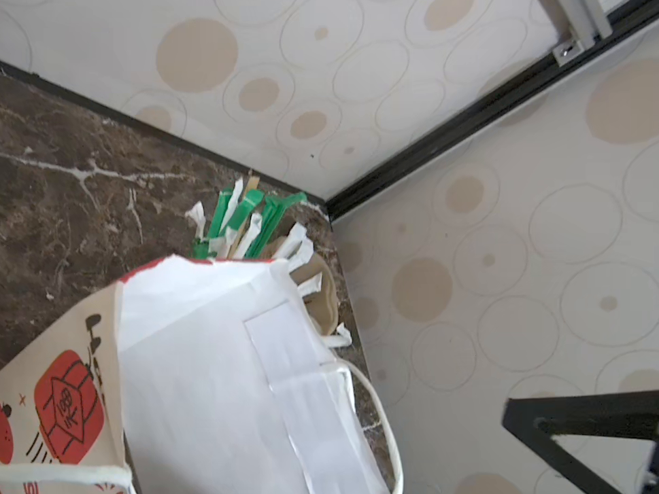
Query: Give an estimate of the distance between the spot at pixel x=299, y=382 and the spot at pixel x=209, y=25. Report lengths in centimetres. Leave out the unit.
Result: 45.2
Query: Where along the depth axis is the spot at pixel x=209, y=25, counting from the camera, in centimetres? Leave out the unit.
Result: 55.6
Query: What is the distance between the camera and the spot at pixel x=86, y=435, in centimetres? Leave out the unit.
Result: 17.6
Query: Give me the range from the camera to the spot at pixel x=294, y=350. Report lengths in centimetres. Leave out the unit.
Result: 25.8
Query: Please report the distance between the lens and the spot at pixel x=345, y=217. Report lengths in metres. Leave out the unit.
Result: 0.973
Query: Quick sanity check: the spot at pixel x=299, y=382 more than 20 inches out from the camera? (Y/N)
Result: N.
